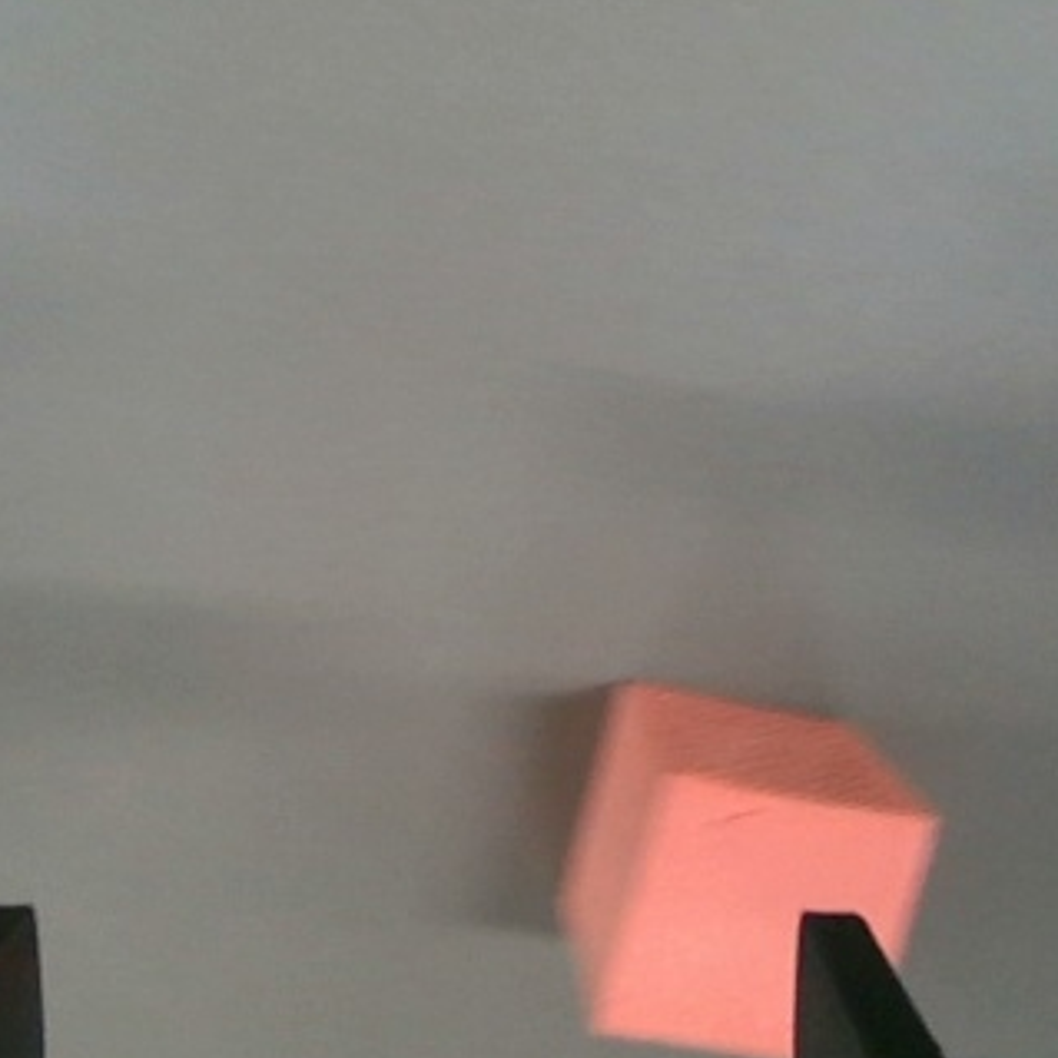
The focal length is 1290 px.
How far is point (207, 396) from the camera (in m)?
0.301
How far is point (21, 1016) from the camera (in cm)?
14.6
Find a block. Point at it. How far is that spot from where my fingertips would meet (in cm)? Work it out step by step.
Where the fingertips would meet: at (417, 984), depth ≈ 16.4 cm
Block: at (734, 817), depth ≈ 26.6 cm
Forward = object depth - fingertip depth = 26.6 - 16.4 = 10.2 cm
Right of the fingertips ≈ 5.9 cm
Down from the fingertips ≈ 0.4 cm
Distance = √(forward² + right² + down²) = √(10.2² + 5.9² + 0.4²) = 11.8 cm
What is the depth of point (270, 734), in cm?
31.7
